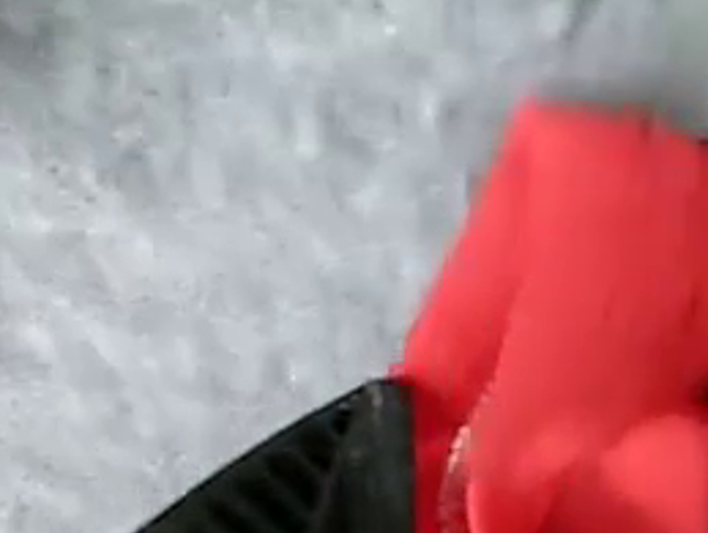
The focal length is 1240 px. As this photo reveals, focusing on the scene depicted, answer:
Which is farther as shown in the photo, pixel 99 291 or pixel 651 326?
pixel 99 291

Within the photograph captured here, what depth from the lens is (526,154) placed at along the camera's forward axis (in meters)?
0.121

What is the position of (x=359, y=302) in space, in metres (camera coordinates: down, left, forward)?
(0.004, -0.001, 0.142)

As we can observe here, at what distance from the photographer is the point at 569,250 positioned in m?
0.118

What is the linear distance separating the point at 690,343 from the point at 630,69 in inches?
1.11

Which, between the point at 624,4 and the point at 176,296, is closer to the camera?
the point at 624,4

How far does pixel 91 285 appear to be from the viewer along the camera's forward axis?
5.72 inches

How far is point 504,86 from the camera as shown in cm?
12.5

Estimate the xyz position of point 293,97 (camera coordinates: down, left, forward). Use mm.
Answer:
(-17, 6, 128)

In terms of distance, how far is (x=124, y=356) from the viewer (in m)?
0.151

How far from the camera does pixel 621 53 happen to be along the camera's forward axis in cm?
12.1

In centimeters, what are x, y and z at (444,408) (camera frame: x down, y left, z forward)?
(1.4, -0.9, 12.6)

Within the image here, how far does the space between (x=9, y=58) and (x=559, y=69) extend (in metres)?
0.056

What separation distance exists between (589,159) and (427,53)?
0.064ft

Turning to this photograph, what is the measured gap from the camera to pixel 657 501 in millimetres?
122

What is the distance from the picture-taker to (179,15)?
12.4cm

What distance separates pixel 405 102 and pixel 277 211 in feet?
0.065

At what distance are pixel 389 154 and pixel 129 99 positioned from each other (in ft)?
0.090

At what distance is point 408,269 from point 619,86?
3.2 cm

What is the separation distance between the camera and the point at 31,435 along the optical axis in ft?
0.526
